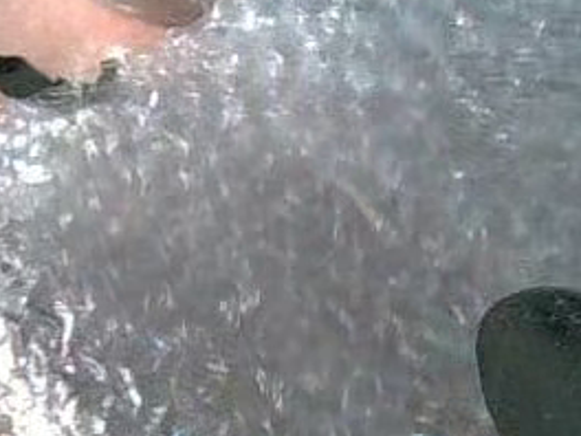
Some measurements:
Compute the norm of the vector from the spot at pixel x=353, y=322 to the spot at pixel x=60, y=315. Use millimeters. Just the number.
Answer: 51
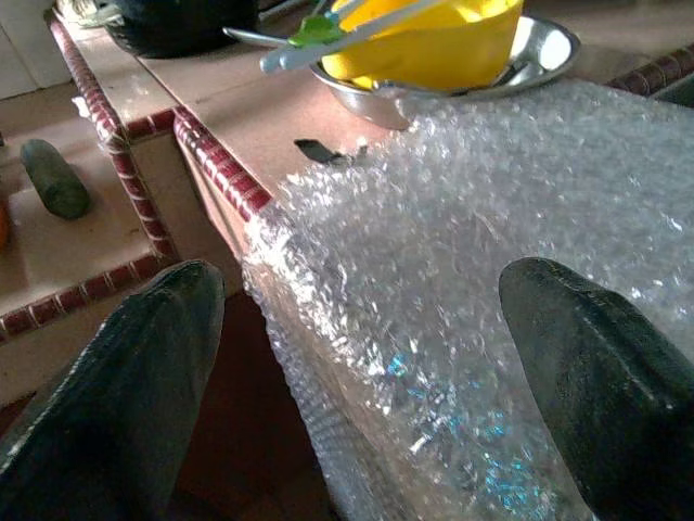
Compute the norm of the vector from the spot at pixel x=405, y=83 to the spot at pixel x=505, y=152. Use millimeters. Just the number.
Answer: 76
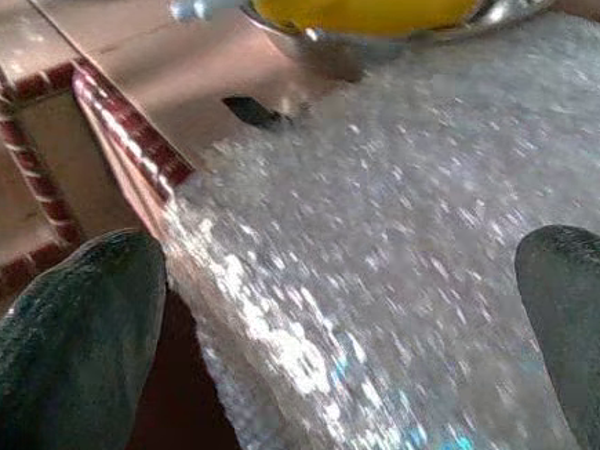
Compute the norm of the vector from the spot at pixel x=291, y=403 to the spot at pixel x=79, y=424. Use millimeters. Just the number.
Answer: 75
